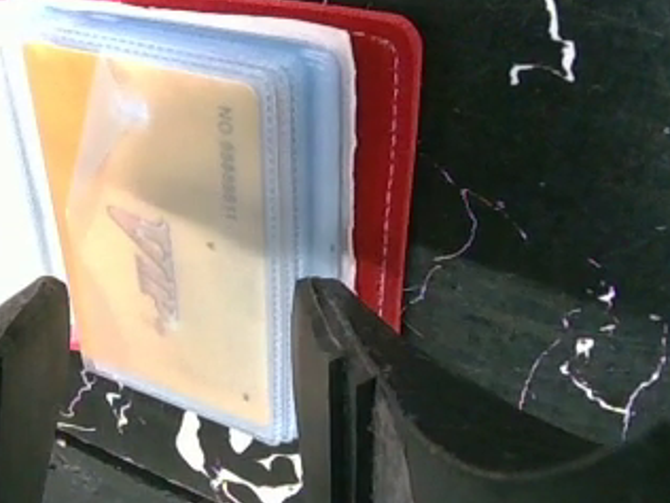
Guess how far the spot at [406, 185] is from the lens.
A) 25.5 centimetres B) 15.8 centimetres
B
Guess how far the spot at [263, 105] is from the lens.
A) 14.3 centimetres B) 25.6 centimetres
A
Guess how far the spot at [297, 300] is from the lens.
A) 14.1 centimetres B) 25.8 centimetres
A
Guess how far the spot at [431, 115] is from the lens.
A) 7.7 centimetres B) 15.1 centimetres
B
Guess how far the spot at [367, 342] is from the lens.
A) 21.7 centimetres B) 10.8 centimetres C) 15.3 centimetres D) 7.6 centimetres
B
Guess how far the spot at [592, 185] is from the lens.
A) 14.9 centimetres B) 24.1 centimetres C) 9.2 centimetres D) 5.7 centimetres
A
